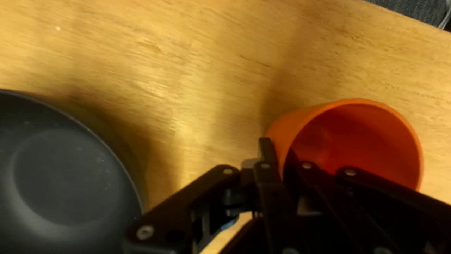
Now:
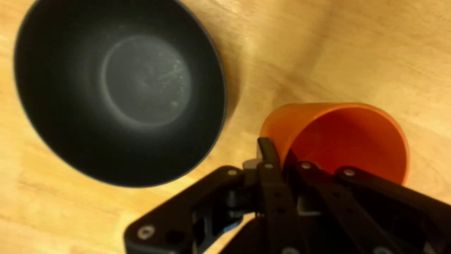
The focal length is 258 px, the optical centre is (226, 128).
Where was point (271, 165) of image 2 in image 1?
on the gripper
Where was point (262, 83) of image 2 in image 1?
[204, 169]
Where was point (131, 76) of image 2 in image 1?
[46, 175]
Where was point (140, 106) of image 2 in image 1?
[61, 207]
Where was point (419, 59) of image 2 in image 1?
hidden
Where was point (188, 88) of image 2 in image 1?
[118, 181]
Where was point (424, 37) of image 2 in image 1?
hidden
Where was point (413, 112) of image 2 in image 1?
hidden
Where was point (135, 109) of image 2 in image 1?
[56, 211]
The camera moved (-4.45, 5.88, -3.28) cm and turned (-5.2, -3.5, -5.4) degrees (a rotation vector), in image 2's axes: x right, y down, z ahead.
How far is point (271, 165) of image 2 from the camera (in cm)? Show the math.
Same point in image 1: it moves with the camera, so can't triangulate
Depth ≈ 12.8 cm
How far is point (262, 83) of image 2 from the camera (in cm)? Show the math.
Same point in image 1: (204, 169)
Lens distortion: small
Without the rotation = (204, 169) rotated by (5.2, 3.5, 5.4) degrees = (217, 144)
Disparity in y = 144 − 83 = 61 px
Pixels from centre = 144 − 128 = 16 px
Depth = (focal length × move down − pixels from centre × move ahead) / disparity = (258 × 5.88 − 16 × (-3.28)) / 61 = (1517.04 − (-52.48)) / 61 = 1569.52 / 61 = 25.7 cm
